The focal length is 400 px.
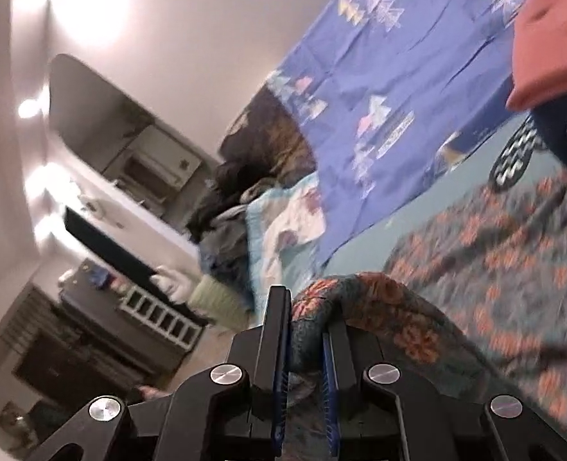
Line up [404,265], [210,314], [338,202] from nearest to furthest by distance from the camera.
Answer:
[404,265] < [338,202] < [210,314]

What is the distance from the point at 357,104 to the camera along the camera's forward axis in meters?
1.172

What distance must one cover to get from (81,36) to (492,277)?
2181 millimetres

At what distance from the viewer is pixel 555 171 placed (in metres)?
0.349

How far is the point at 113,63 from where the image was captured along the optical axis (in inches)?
71.52

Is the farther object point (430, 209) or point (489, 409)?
point (430, 209)

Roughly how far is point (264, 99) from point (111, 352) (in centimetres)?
398.3

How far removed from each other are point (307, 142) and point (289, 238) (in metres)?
0.365

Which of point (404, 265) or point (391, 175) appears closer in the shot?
point (404, 265)

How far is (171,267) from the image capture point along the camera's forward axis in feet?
11.137

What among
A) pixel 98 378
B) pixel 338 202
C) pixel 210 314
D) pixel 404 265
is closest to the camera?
pixel 404 265

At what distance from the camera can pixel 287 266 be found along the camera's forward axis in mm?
1270

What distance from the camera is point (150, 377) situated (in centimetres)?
429.0

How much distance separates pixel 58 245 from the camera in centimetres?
415.2

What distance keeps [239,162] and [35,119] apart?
182.9 cm

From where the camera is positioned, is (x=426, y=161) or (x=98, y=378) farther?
(x=98, y=378)

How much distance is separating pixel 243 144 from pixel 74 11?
3.996 feet

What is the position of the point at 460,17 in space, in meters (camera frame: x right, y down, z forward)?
(0.415, -0.495, 0.769)

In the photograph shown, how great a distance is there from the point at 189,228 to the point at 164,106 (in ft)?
2.387

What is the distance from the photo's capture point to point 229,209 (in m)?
1.520

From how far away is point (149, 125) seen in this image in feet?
12.933

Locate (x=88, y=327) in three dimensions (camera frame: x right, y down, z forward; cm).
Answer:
(-223.2, 114.1, 409.1)

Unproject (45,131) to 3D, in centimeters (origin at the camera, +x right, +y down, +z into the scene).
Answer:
(-182.4, -70.9, 256.2)
